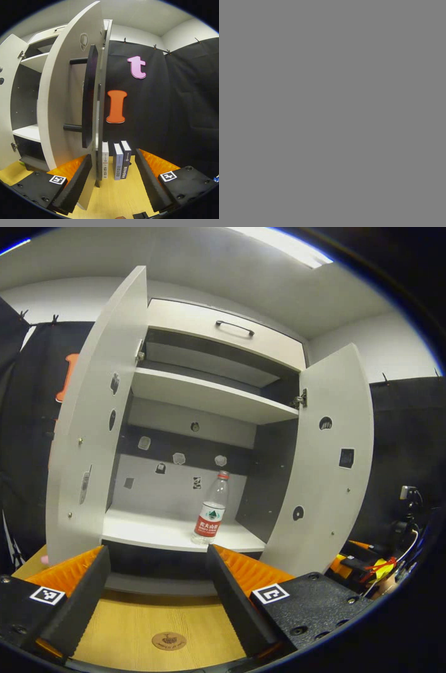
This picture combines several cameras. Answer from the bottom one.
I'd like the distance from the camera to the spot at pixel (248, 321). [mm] That's 519 mm.
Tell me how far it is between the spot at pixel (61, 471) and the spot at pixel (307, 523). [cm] Straight line: 48.9 cm.
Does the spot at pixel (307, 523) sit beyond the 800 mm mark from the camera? no
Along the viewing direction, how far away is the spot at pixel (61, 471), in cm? Roughly 13.4 cm.
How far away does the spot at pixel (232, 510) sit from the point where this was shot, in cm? Around 76.7 cm.
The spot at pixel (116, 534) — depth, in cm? About 38.5 cm.
